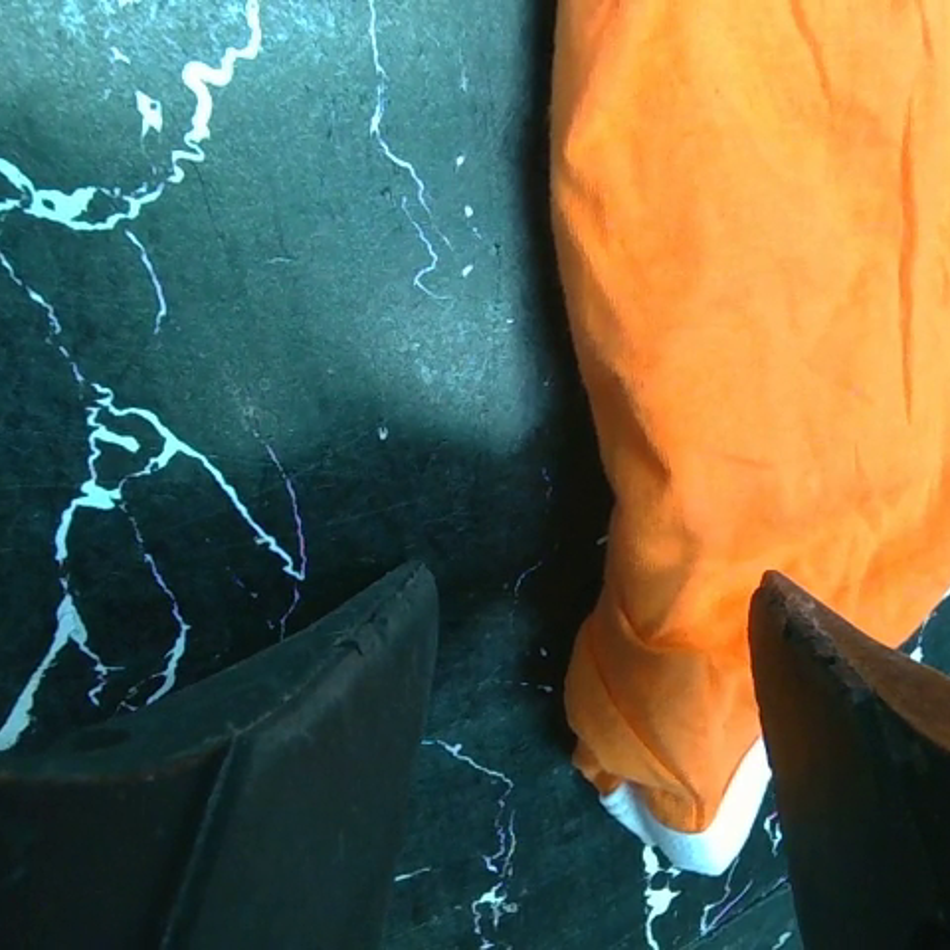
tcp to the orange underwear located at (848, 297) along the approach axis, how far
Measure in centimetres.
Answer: 5.3 cm.
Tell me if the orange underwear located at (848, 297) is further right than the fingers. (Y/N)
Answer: Y.
